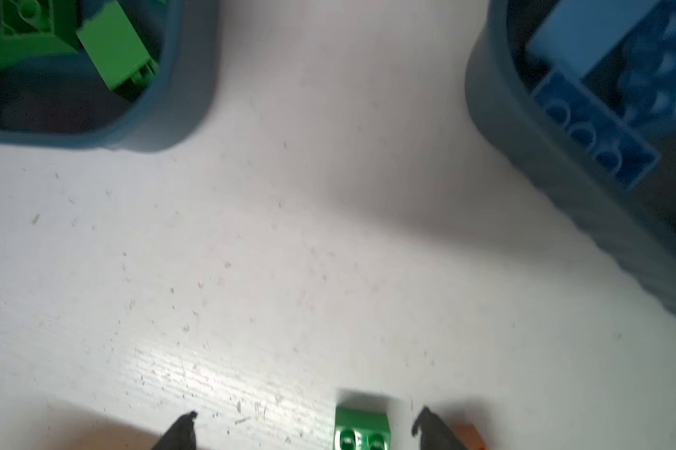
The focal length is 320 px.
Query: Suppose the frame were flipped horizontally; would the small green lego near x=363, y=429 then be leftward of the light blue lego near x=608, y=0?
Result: No
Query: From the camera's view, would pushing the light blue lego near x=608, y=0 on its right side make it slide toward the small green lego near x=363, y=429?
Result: Yes
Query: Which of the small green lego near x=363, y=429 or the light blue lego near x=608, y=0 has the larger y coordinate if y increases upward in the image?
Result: The light blue lego
